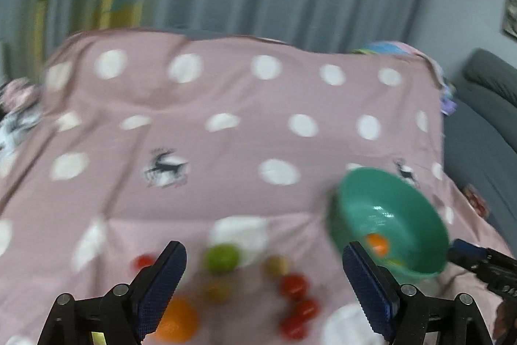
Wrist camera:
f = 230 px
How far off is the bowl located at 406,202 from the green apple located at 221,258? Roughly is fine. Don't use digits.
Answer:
thirty-three centimetres
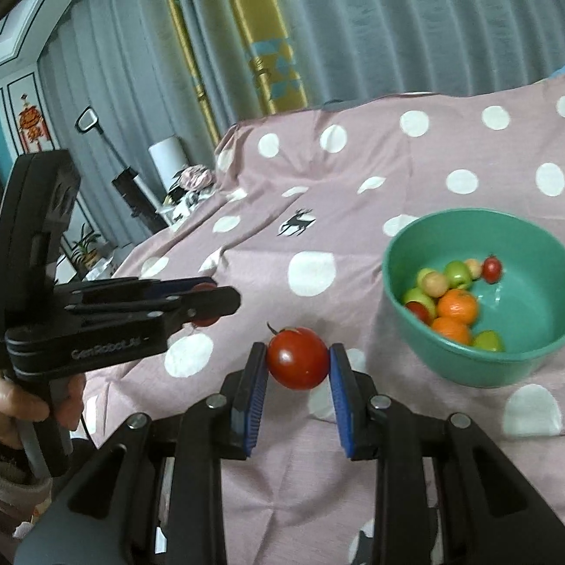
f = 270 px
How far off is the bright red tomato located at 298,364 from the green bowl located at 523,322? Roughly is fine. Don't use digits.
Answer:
twenty-six centimetres
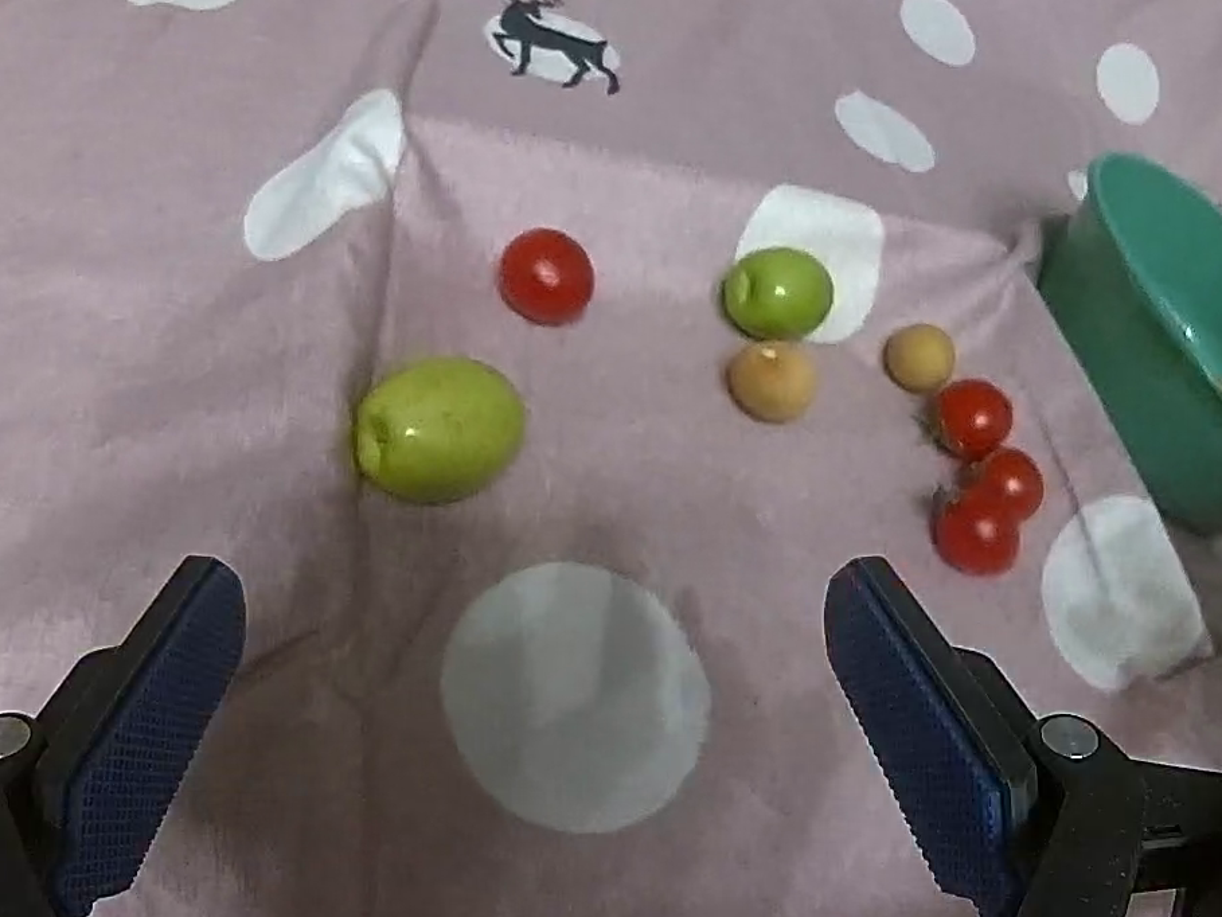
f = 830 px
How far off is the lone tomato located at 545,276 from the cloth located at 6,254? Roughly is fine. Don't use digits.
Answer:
seventeen centimetres
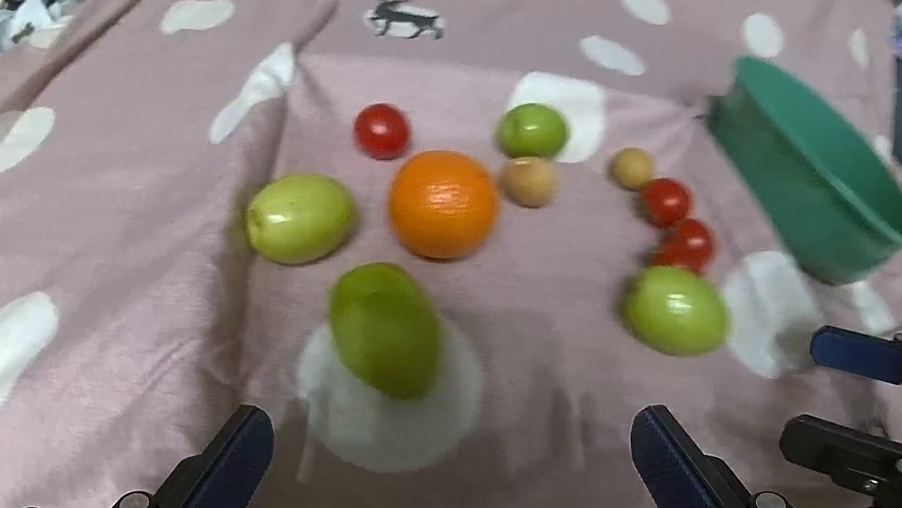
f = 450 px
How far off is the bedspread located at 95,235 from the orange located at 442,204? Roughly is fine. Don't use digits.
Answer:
seventeen centimetres
